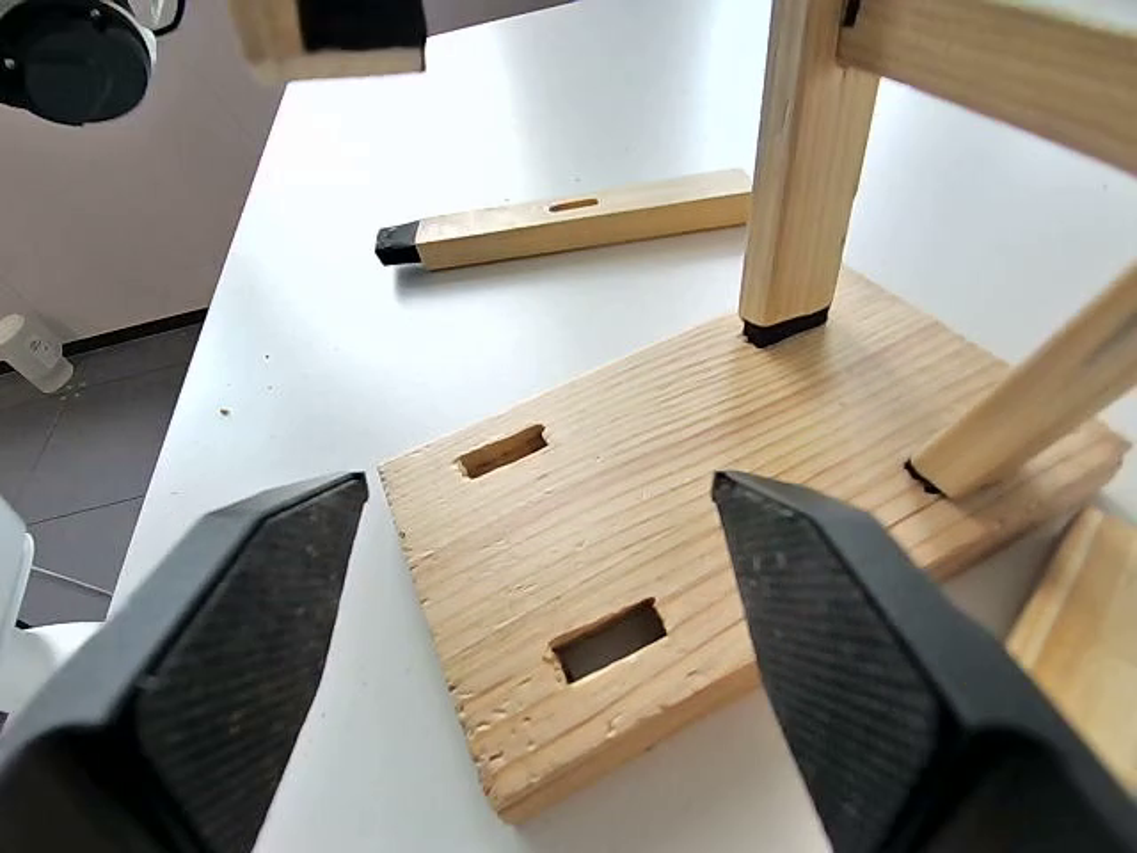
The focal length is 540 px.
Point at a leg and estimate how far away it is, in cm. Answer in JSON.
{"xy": [819, 102], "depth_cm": 16.9}
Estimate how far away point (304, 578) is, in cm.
7.8
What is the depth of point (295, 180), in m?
0.464
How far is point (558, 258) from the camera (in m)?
0.333
